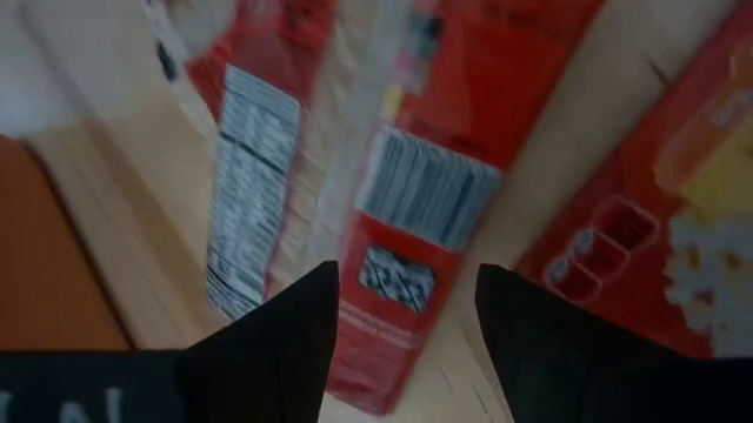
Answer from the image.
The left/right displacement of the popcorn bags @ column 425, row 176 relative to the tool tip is 3 mm to the right.
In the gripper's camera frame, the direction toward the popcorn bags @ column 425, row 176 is up.
